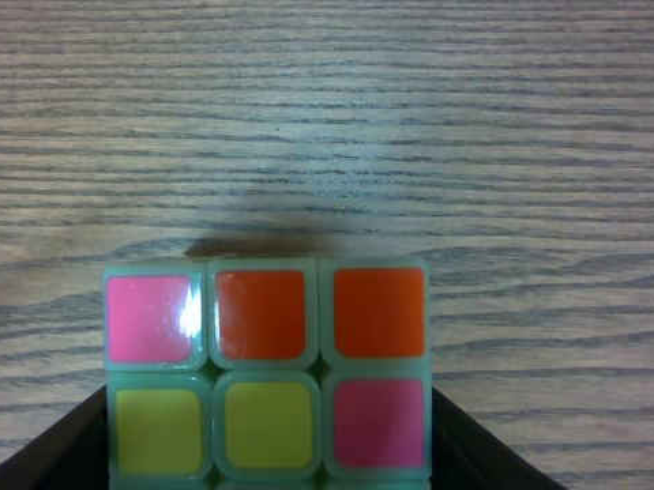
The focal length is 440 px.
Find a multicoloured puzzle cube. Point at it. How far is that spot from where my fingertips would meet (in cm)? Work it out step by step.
Where the fingertips would meet: at (263, 405), depth ≈ 9.5 cm
Multicoloured puzzle cube: at (266, 349), depth ≈ 7.3 cm
Ahead = object depth - fingertip depth = 7.3 - 9.5 = -2.2 cm
Right of the fingertips ≈ 0.0 cm
Down from the fingertips ≈ -1.7 cm
Total distance = √(ahead² + right² + down²) = √((-2.2)² + 0.0² + (-1.7)²) = 2.8 cm
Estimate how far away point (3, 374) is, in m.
0.134
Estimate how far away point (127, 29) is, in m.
0.131
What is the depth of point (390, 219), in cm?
12.7
